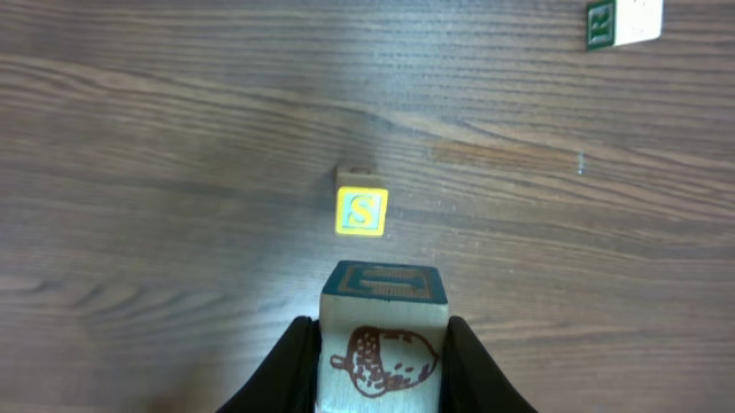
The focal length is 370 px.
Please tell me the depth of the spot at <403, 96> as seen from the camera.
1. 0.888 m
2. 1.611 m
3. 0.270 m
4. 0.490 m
3. 0.270 m
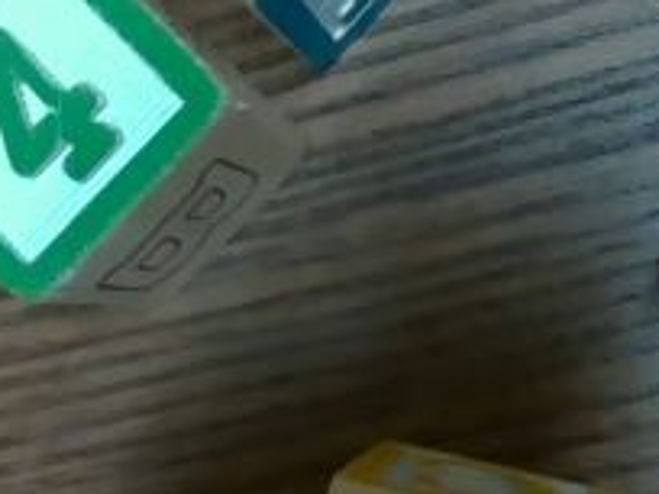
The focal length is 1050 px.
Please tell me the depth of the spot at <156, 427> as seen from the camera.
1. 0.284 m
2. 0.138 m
2. 0.138 m
